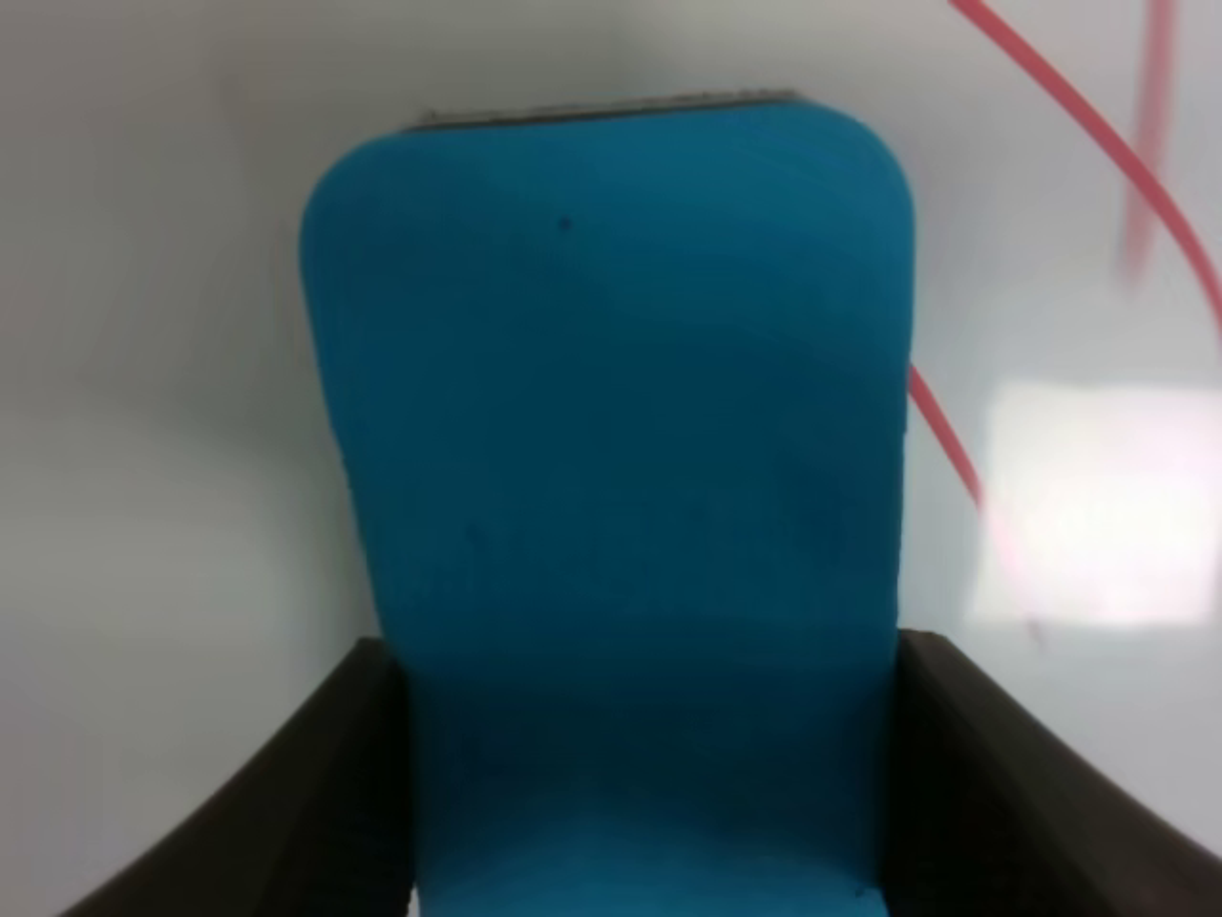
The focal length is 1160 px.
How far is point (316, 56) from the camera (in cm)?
15.8
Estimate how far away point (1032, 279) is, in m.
0.164
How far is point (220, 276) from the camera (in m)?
0.165
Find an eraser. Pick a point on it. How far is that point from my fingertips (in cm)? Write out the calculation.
Where the fingertips would meet: at (639, 749), depth ≈ 12.0 cm
Eraser: at (621, 497), depth ≈ 11.1 cm
Forward = object depth - fingertip depth = 11.1 - 12.0 = -0.9 cm
Right of the fingertips ≈ -0.2 cm
Down from the fingertips ≈ -2.6 cm
Distance = √(forward² + right² + down²) = √((-0.9)² + (-0.2)² + (-2.6)²) = 2.8 cm
